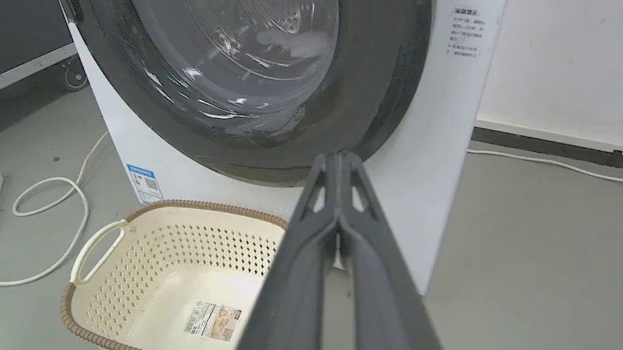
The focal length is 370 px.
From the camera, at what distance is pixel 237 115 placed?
507 mm

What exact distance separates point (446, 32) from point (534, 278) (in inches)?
21.27

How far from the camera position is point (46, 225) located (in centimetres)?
80.8

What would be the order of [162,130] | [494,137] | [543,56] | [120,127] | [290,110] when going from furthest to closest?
[494,137] → [543,56] → [120,127] → [162,130] → [290,110]

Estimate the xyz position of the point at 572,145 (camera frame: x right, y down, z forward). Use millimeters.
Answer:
(656, -73, 874)

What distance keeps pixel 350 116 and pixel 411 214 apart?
192 millimetres

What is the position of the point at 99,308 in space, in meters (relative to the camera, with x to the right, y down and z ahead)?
(-0.311, 0.195, 0.557)

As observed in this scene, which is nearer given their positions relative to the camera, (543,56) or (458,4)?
(458,4)

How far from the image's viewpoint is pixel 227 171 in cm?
54.6

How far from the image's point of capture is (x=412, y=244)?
546 millimetres

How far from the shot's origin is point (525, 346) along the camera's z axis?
576 millimetres

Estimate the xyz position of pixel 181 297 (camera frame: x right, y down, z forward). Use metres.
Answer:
(-0.226, 0.212, 0.659)

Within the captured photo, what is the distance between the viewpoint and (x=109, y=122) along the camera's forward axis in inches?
26.13

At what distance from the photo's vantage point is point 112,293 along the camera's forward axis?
0.584m

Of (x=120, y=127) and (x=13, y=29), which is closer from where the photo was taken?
(x=120, y=127)

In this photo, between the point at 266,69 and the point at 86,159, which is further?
the point at 86,159

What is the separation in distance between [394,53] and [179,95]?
1.083 feet

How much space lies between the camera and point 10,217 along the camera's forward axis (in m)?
0.832

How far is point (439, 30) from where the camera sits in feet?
1.122

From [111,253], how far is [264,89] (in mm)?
347

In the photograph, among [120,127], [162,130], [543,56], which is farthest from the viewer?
[543,56]

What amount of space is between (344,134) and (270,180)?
151 mm

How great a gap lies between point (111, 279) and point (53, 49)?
93.2cm
